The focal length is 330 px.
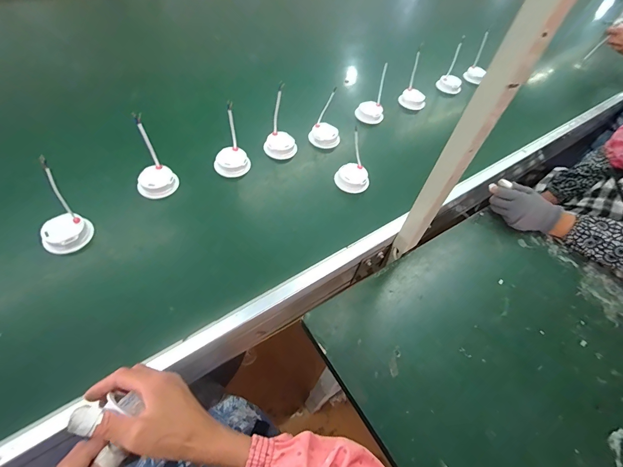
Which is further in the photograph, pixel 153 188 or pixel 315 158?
pixel 315 158

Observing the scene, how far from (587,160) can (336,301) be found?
81.9 centimetres

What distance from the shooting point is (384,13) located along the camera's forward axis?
1.86m

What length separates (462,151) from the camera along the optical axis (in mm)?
427

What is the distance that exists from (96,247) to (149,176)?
2.997 ft

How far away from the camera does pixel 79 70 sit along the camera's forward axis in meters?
1.22

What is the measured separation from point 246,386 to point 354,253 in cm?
79.4

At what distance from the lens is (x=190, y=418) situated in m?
0.33

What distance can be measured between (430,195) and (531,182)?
30.91 inches

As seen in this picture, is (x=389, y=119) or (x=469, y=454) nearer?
(x=469, y=454)

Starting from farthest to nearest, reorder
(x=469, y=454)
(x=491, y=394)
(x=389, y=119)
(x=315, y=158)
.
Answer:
(x=389, y=119)
(x=315, y=158)
(x=491, y=394)
(x=469, y=454)

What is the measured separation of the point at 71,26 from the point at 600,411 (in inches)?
68.41

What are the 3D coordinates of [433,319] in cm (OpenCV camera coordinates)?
(20.7, 14.6, 55.3)

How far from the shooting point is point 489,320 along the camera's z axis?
561 mm

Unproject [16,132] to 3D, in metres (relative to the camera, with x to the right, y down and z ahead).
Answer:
(-1.122, -0.385, 1.244)

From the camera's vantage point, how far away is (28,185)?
4.453 ft

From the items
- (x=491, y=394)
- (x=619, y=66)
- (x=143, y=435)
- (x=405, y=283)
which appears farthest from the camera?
(x=619, y=66)

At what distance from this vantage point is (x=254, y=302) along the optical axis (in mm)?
506

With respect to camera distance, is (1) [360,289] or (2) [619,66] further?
(2) [619,66]

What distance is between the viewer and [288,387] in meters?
1.11

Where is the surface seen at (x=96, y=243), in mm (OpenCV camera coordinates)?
(-860, 40, 1309)

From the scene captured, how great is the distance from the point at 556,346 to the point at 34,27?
5.509 feet

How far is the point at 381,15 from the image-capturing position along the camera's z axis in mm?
1881
